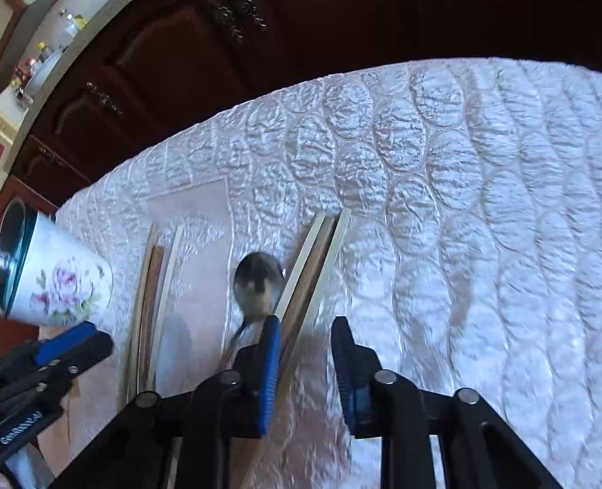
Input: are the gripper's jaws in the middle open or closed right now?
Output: the jaws are open, with a gap between them.
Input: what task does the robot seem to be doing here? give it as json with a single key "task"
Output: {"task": "picking up or arranging utensils and sticks on a table"}
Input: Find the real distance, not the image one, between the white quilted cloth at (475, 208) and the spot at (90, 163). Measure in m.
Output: 1.051 metres
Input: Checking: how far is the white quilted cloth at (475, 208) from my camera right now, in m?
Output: 0.126 metres
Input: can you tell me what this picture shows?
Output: black robot grippers reach over a table with a shiny, textured silvery-white cover, where a metal spoon, some thin strips and a floral cup sit, with dark wooden cabinets behind.
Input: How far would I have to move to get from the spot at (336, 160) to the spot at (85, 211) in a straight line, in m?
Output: 0.314 metres
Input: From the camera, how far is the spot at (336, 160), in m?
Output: 0.158 metres
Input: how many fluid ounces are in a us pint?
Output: 16 fluid ounces
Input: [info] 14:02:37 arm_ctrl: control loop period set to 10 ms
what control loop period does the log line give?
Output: 10 ms
